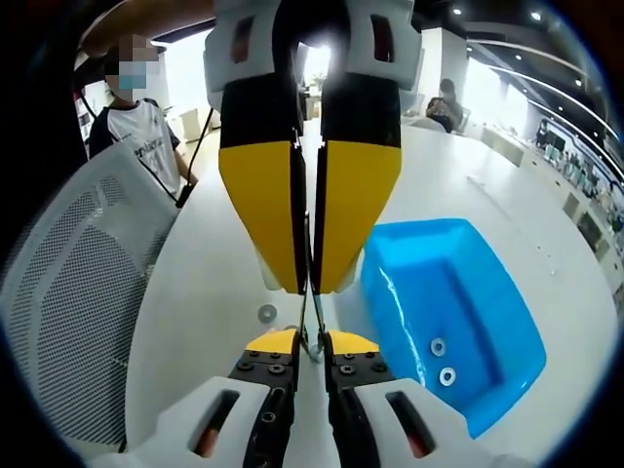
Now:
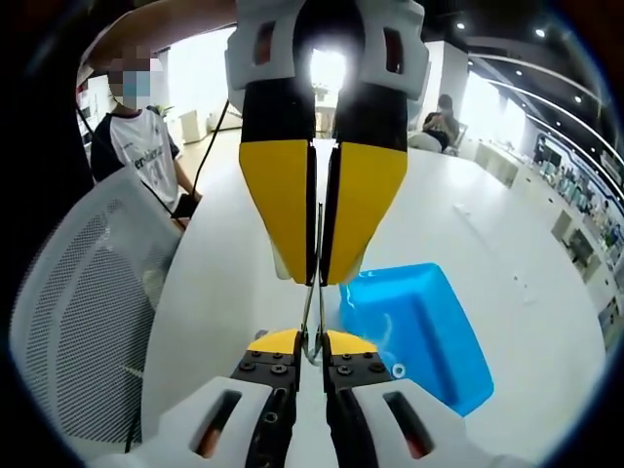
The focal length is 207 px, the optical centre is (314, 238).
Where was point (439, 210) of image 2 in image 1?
[453, 179]
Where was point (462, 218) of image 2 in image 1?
[478, 189]
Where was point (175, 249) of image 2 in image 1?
[169, 229]
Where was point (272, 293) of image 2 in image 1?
hidden
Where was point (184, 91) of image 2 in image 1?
[183, 90]
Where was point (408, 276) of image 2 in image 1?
[437, 233]
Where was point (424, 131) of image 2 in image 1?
[428, 116]
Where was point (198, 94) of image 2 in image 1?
[197, 92]
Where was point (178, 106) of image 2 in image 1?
[178, 106]
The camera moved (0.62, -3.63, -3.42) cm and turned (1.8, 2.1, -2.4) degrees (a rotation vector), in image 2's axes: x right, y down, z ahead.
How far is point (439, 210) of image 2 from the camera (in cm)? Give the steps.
In image 1: (453, 179)
Lens distortion: too large to triangulate
Depth by eye ≈ 39.6 cm
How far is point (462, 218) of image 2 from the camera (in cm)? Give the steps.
In image 1: (478, 189)
Lens distortion: too large to triangulate
Depth by eye ≈ 37.9 cm
